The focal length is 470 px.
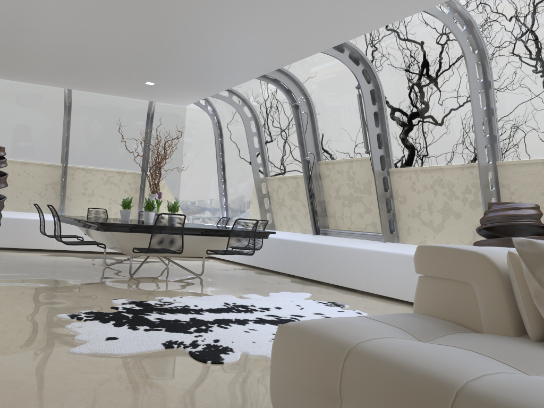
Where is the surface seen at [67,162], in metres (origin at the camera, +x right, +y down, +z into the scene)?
(-4.09, -0.82, 9.42)

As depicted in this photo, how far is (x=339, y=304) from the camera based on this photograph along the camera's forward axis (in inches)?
212

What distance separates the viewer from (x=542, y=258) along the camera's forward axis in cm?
203

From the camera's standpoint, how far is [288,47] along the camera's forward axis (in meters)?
5.37

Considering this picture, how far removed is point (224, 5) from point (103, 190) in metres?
6.33

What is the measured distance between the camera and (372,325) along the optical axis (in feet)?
6.73

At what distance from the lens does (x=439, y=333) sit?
2.09 m

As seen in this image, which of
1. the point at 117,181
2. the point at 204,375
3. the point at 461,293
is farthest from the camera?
the point at 117,181

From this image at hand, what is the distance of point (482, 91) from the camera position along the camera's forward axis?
510 centimetres

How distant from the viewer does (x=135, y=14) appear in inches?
188

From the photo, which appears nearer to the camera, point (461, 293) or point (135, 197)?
point (461, 293)

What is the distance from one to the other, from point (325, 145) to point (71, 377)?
5659mm

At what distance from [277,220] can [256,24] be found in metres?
4.71

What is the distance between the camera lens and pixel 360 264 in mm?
6437

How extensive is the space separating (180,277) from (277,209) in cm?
271

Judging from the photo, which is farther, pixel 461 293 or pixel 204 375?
pixel 204 375

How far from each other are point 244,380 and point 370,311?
280cm

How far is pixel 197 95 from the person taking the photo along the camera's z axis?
309 inches

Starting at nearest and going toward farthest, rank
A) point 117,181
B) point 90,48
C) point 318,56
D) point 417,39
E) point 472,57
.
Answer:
point 472,57
point 417,39
point 90,48
point 318,56
point 117,181

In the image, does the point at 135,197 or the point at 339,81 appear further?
the point at 135,197

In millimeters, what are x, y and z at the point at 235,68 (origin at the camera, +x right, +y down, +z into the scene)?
(-491, -1805, 6266)

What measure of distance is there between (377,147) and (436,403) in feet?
17.1

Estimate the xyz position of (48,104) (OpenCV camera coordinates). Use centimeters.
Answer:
(-428, -191, 903)
